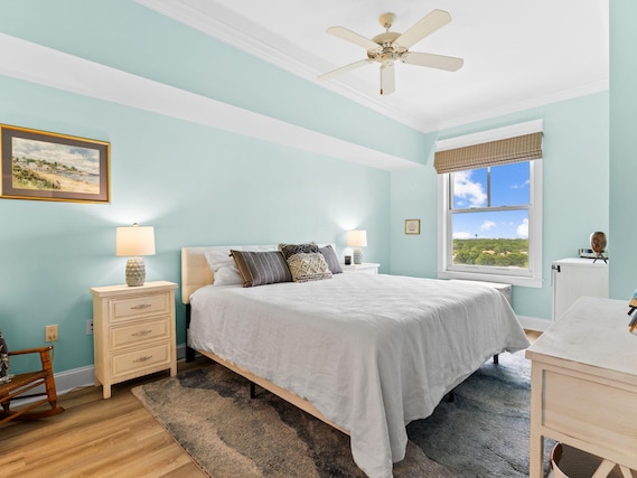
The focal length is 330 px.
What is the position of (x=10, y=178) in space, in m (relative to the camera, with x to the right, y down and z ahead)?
(-2.15, -0.42, 2.32)

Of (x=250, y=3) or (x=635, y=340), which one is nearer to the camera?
(x=635, y=340)

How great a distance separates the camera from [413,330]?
5.69 feet

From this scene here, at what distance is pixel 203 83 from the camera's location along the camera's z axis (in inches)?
103

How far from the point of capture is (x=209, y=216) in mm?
3354

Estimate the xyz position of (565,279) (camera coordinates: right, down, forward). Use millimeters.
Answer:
(2321, 378, 3037)

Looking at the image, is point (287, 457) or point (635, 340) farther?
point (287, 457)

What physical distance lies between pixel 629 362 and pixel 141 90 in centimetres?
310

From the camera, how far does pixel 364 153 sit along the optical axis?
4.29 m

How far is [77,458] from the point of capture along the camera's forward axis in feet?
5.71

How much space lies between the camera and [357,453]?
4.88 ft

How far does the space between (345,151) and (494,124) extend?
1.98 metres

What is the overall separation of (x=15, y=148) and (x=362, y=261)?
3838 millimetres

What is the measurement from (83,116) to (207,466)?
2.63 meters

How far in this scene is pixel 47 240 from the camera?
246cm

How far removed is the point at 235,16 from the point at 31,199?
2030 millimetres

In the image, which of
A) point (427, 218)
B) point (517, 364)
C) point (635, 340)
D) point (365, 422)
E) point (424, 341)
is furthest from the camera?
point (427, 218)

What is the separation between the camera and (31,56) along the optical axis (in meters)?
2.07

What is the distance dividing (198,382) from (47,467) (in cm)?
102

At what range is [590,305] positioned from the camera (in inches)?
57.2

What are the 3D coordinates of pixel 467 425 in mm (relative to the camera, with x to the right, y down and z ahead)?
(900, 1128, 1962)

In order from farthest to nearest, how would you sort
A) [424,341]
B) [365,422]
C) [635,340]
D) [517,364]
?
[517,364] > [424,341] > [365,422] > [635,340]
